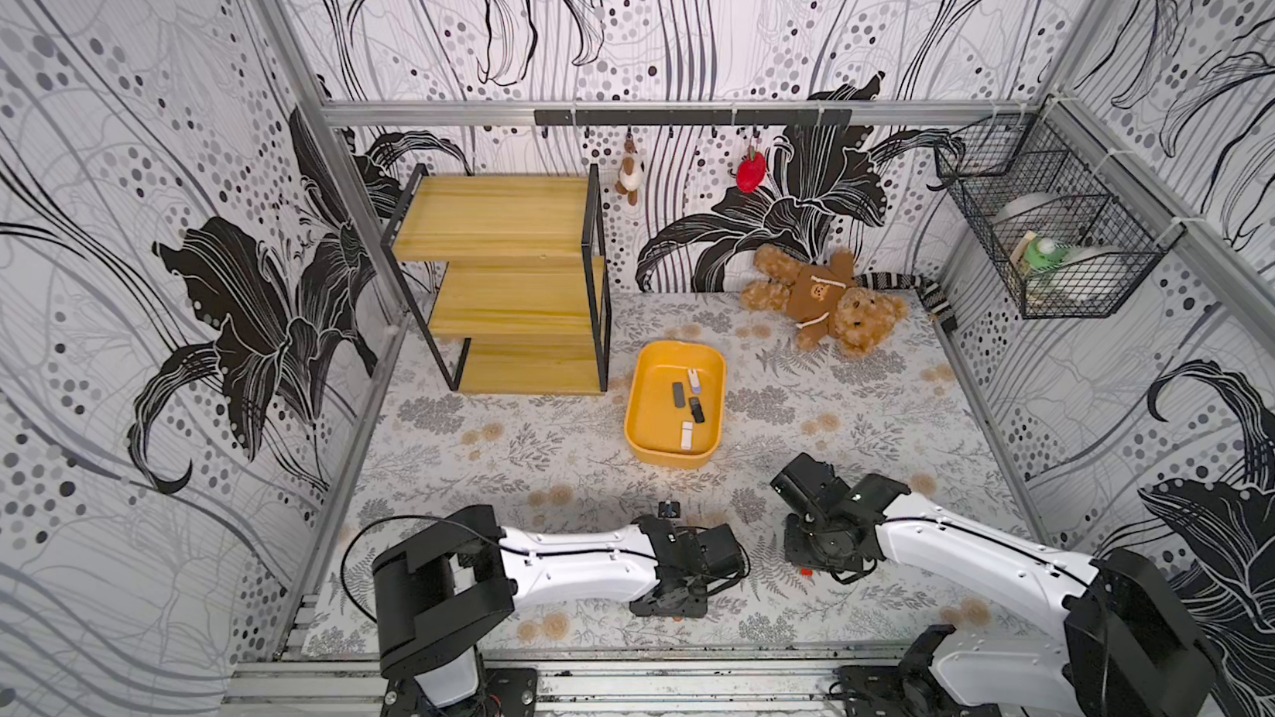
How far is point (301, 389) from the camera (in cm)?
92.0
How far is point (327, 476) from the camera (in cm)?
100.5
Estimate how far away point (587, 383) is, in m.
1.067
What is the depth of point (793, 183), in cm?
107.5
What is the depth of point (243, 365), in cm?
79.6
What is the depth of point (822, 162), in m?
1.046
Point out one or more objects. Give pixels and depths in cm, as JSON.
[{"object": "brown teddy bear", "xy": [824, 300], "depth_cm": 111.7}, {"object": "red hanging strawberry toy", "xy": [750, 172], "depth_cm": 96.1}, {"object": "small hanging plush toy", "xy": [630, 173], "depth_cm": 95.7}, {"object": "striped plush tail", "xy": [933, 296], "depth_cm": 123.1}]
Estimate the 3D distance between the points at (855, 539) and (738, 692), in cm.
31.9
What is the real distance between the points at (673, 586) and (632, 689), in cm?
29.0
